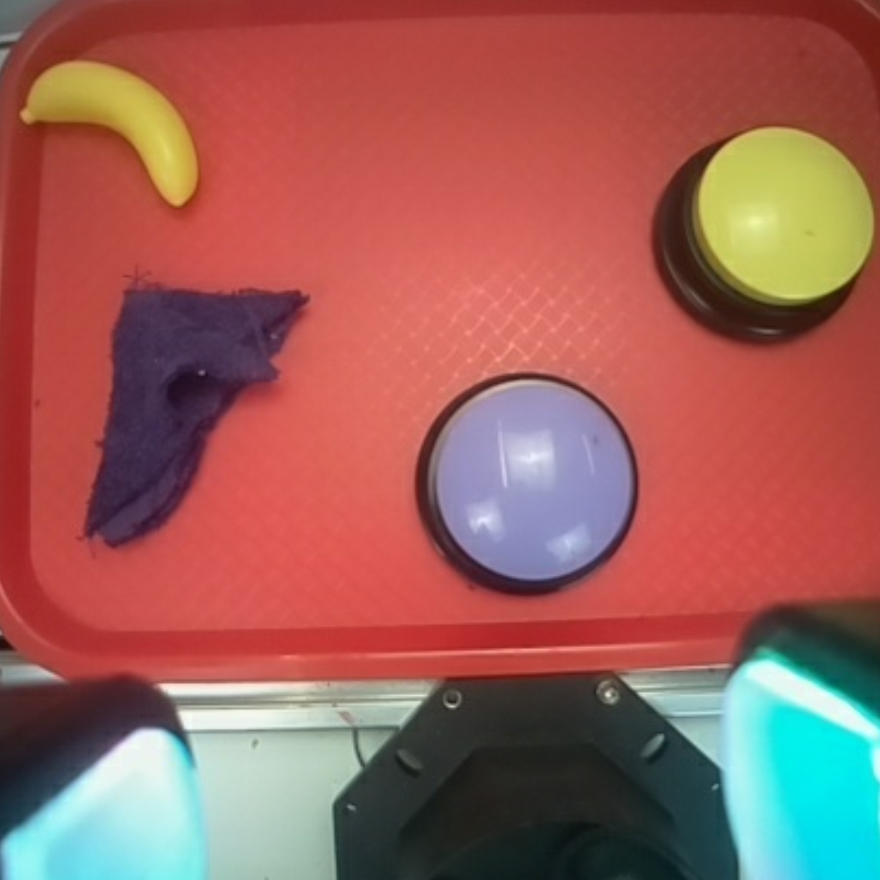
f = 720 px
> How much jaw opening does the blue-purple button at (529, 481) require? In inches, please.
3.3 inches
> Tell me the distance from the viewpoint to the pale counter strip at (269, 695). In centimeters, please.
28.8 centimeters
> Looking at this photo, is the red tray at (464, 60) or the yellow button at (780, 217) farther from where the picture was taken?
The red tray
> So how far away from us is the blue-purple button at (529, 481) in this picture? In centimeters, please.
26.3 centimeters
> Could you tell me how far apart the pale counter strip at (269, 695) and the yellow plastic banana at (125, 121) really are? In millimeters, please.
243 millimeters
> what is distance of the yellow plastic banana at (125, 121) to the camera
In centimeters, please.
28.9 centimeters
